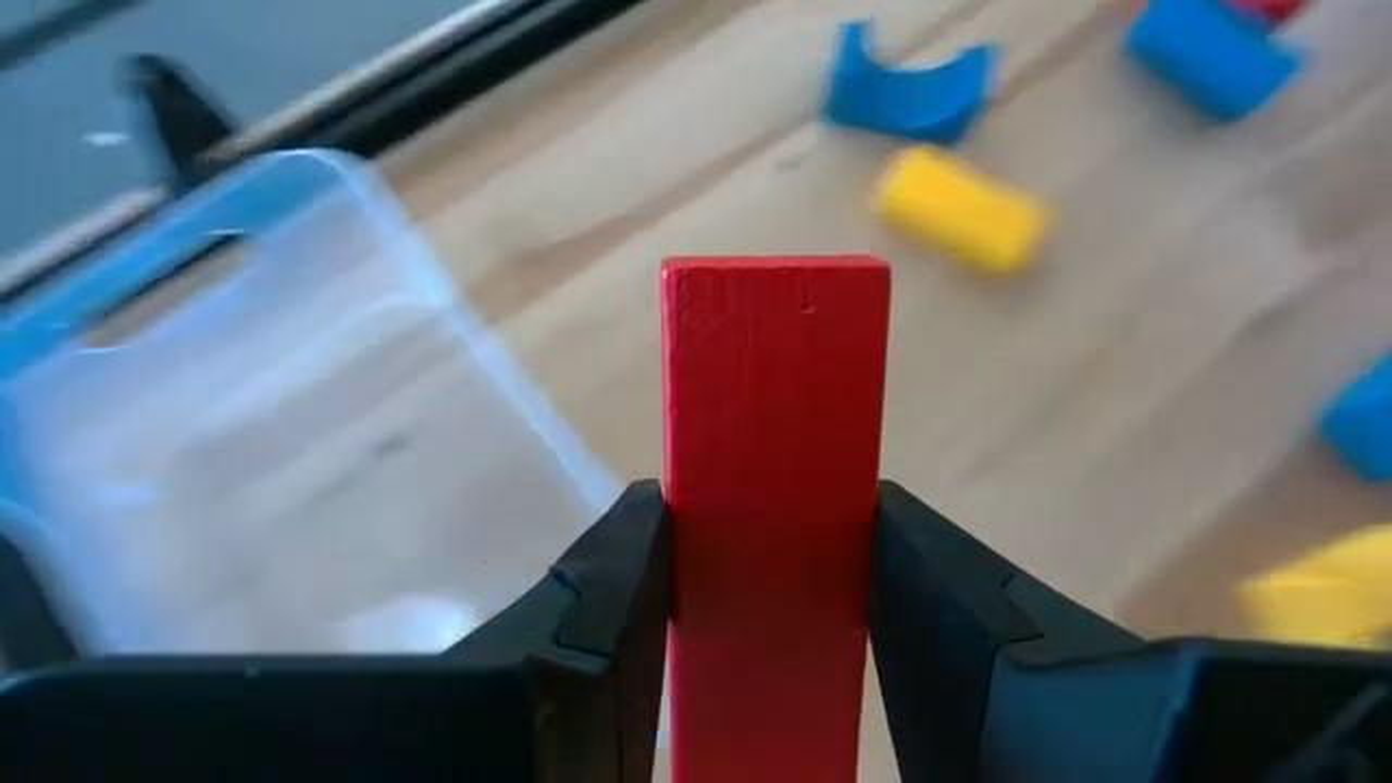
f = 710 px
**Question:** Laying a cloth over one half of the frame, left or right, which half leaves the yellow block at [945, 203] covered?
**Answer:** Right

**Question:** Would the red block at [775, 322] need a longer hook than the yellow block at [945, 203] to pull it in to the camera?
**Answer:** No

